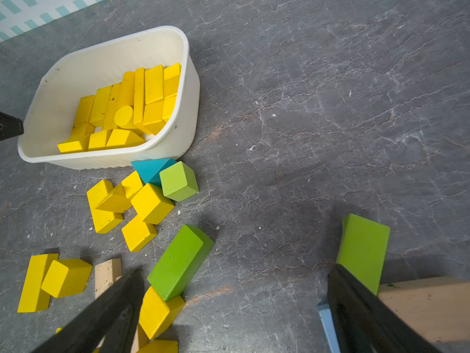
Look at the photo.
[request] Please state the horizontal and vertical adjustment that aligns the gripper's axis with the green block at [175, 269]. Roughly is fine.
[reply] left 2 in, down 3 in
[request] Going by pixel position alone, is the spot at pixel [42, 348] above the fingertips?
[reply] no
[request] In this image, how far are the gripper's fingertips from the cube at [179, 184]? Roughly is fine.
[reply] 5 in
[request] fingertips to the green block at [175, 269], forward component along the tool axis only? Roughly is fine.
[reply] 3 in
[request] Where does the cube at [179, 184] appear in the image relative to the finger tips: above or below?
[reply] above
